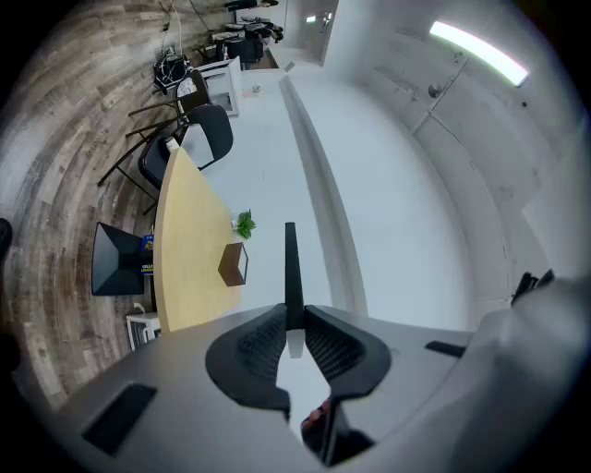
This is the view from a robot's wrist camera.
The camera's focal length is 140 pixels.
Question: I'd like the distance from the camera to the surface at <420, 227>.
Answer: 95.4 cm from the camera.

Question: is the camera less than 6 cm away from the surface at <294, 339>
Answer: no

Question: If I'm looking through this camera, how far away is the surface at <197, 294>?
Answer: 39.1 cm, roughly.

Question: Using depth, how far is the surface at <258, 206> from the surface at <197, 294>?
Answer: About 75.1 cm, straight-line.

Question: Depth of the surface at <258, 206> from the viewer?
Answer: That's 101.3 cm.

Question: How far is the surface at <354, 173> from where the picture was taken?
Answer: 101.1 cm from the camera.

